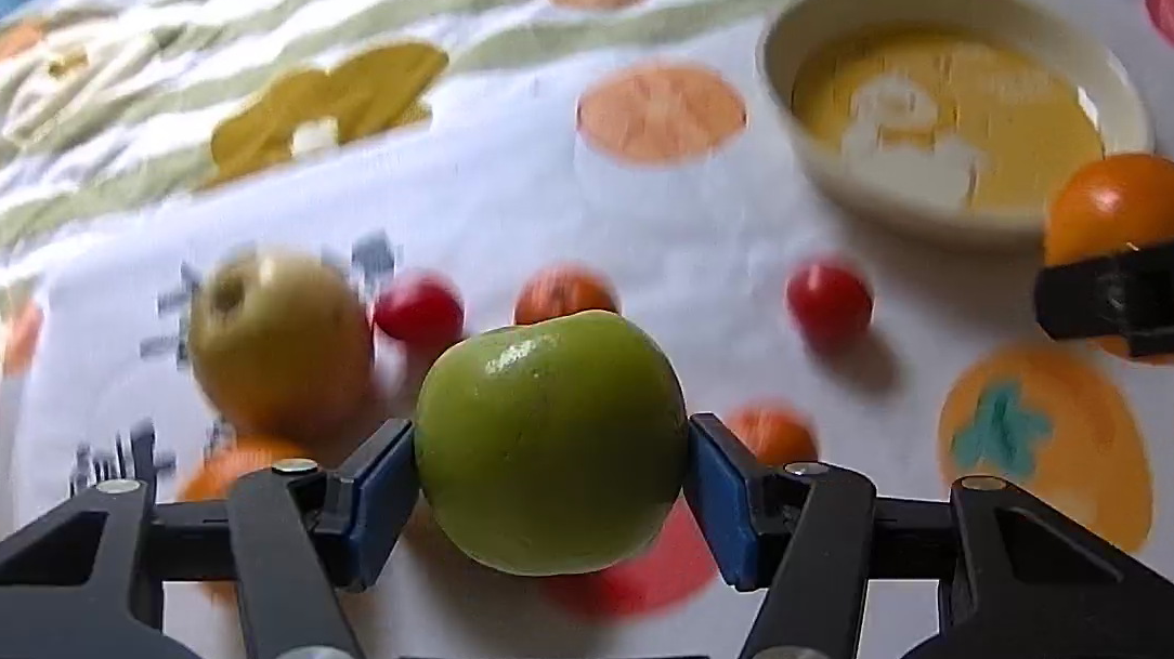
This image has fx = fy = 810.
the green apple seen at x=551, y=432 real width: 0.046 m
